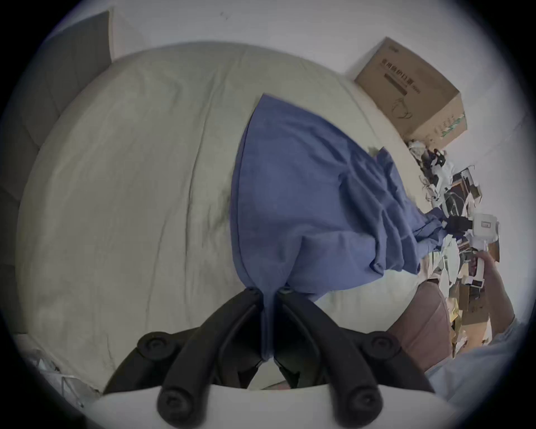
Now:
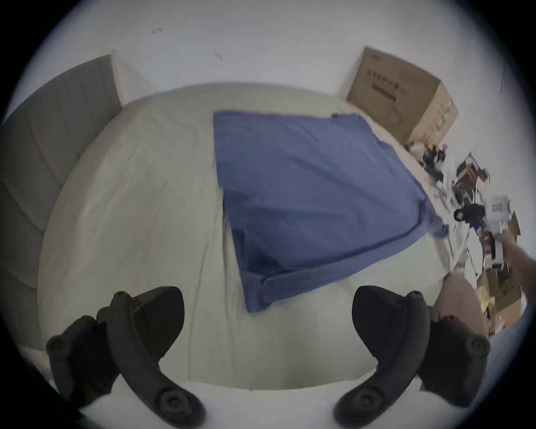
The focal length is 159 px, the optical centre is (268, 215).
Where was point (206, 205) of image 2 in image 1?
[174, 170]
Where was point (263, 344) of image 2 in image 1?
hidden
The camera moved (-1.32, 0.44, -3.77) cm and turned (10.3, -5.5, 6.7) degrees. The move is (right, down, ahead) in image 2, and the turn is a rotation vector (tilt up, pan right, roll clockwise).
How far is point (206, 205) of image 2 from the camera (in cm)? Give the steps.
In image 1: (174, 170)
Lens distortion: too large to triangulate
Depth: about 23.1 cm
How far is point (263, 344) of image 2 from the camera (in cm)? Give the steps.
In image 1: hidden, so can't triangulate
Depth: about 14.3 cm
